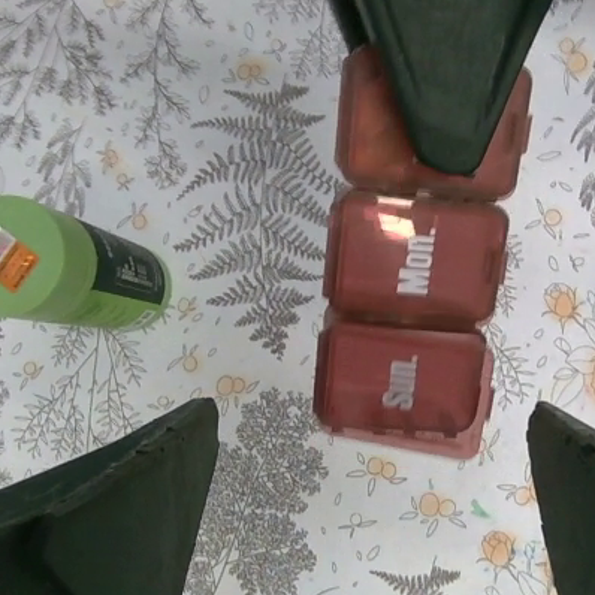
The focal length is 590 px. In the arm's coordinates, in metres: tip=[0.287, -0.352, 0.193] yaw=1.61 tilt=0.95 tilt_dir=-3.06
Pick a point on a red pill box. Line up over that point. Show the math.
Red pill box: at (392, 386)
Spot straight below the gripper: (368, 415)
Offset right in the picture ≈ 0.006 m
Offset up in the picture ≈ 0.008 m
Picture right, in the arm's axes = (cos(yaw), sin(yaw)) = (cos(1.61), sin(1.61)) = (-0.039, 0.999)
Picture up, in the arm's axes = (-sin(yaw), cos(yaw)) = (-0.999, -0.039)
Move = offset right * picture right + offset up * picture up = 0.006 * (-0.039, 0.999) + 0.008 * (-0.999, -0.039) = (-0.008, 0.006) m
Target = tip + move = (0.287, -0.352) + (-0.008, 0.006) = (0.279, -0.346) m
Length of the move = sqrt((-0.008)^2 + 0.006^2) = 0.010 m
Lined up already (within 0.02 m)? 0.010 < 0.02, so yes
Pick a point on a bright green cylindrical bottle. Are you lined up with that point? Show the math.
Bright green cylindrical bottle: at (26, 260)
Spot straight below the gripper: (368, 415)
Offset right in the picture ≈ -0.143 m
Offset up in the picture ≈ 0.058 m
Picture right, in the arm's axes = (cos(yaw), sin(yaw)) = (cos(1.61), sin(1.61)) = (-0.039, 0.999)
Picture up, in the arm's axes = (-sin(yaw), cos(yaw)) = (-0.999, -0.039)
Move = offset right * picture right + offset up * picture up = -0.143 * (-0.039, 0.999) + 0.058 * (-0.999, -0.039) = (-0.052, -0.145) m
Target = tip + move = (0.287, -0.352) + (-0.052, -0.145) = (0.235, -0.497) m
Length of the move = sqrt((-0.052)^2 + (-0.145)^2) = 0.154 m
Lined up (within 0.02 m)? 0.154 >= 0.02, so no
